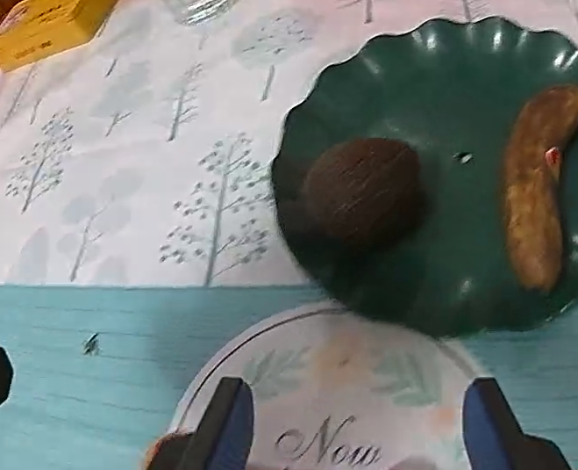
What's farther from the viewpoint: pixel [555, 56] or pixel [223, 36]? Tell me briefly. Pixel [223, 36] is further away.
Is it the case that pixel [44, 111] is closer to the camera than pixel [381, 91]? no
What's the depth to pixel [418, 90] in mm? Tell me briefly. Close to 364 mm.
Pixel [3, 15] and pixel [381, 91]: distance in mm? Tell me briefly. approx 1615 mm
